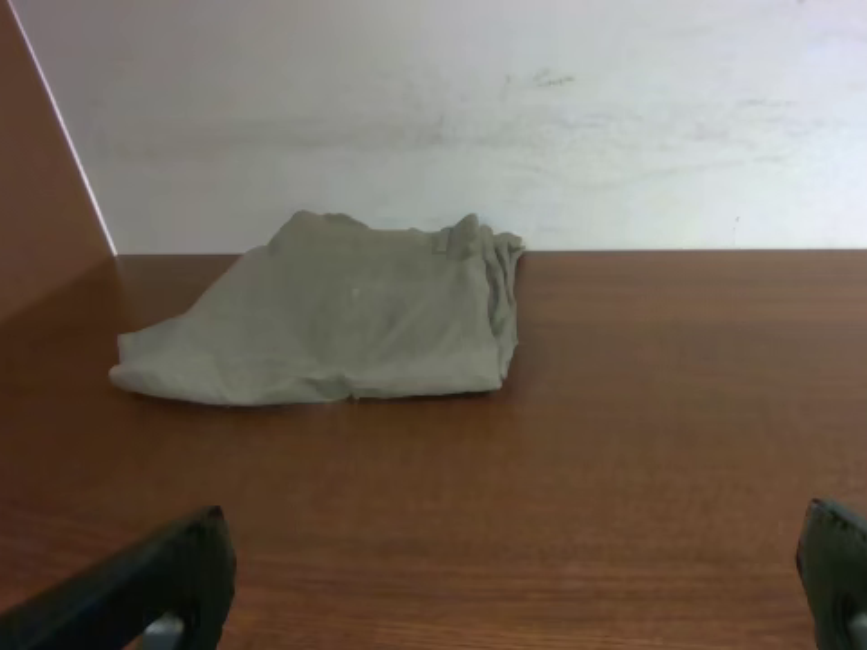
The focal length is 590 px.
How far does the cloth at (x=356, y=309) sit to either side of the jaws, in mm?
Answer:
Close to 130 millimeters left.
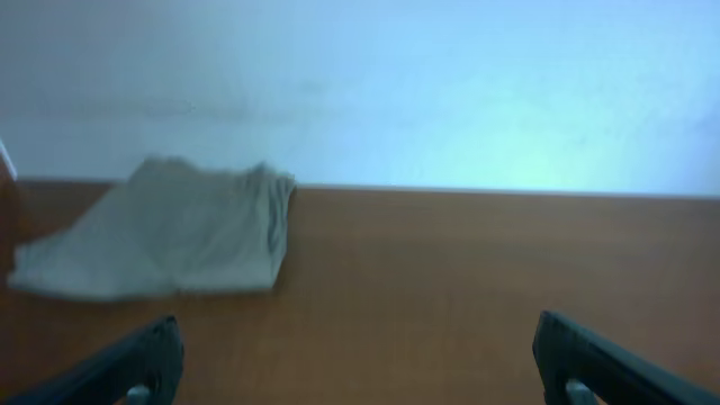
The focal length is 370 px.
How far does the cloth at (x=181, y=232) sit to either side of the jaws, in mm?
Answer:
Close to 229 millimeters left.
